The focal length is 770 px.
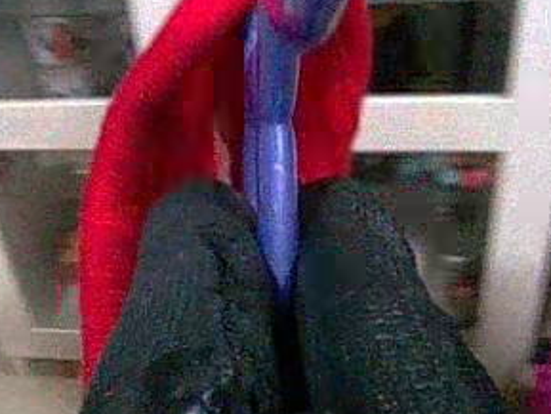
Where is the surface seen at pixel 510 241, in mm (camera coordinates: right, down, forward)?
(250, 35, 854)

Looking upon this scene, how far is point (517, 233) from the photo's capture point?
846mm

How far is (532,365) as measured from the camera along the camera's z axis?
95.0cm

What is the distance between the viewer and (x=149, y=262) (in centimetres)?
7.4

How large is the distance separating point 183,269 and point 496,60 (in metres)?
0.723

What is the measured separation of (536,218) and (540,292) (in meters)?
0.109

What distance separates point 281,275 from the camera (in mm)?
81

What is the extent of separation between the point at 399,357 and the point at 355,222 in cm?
2.1

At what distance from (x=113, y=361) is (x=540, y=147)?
769 mm

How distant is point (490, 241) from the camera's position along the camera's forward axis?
0.863 metres

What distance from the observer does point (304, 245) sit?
8.2 centimetres

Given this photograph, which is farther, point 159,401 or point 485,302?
point 485,302

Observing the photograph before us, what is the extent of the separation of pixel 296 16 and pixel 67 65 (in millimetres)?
897

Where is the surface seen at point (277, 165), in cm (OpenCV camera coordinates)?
(0.0, -0.5, 8.9)

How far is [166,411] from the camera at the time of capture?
0.189 ft

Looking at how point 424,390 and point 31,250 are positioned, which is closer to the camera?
point 424,390

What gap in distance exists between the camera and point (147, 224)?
3.19 inches

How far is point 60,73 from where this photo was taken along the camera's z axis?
3.006ft

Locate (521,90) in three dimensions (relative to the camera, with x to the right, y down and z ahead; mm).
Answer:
(230, -110, 741)

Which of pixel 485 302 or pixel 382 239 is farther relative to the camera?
pixel 485 302

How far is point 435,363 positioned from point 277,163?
34 millimetres
